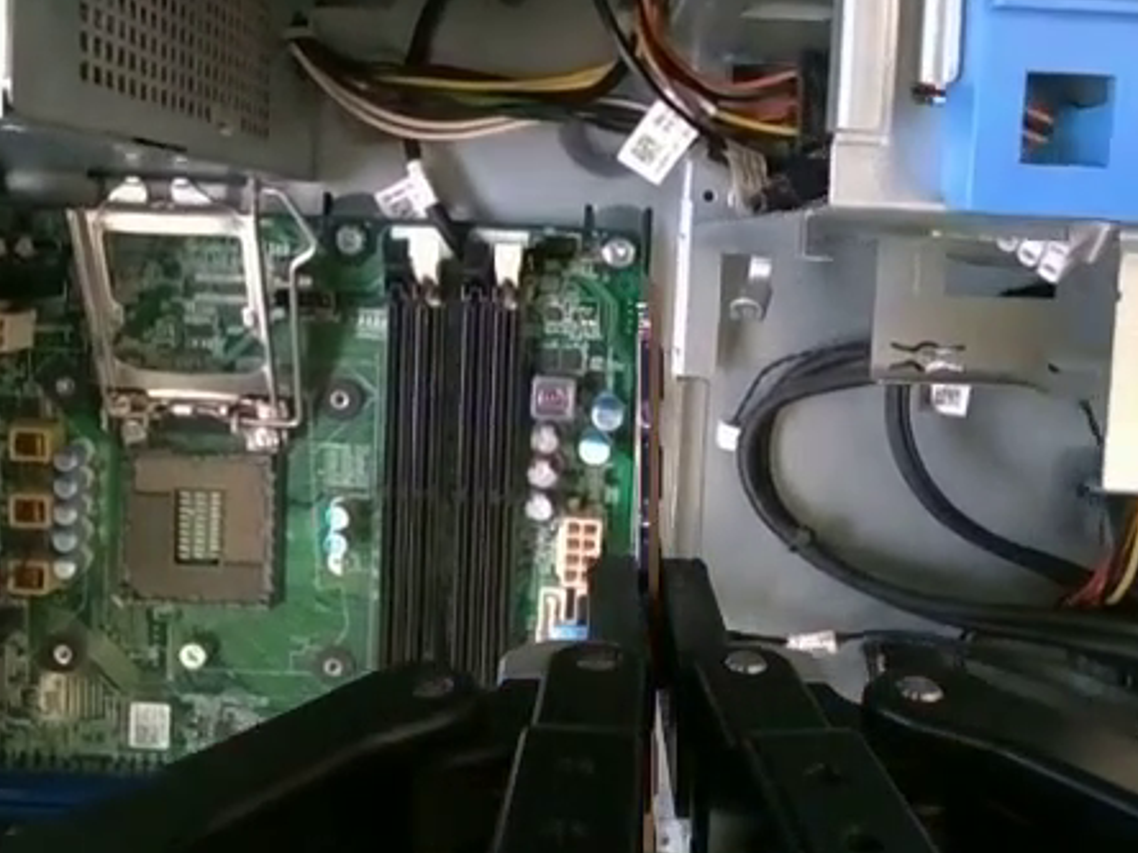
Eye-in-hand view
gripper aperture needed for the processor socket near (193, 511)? That'd be about 40 millimetres.
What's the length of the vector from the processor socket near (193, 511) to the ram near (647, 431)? roughly 127 millimetres
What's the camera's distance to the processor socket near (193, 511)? 277 millimetres.
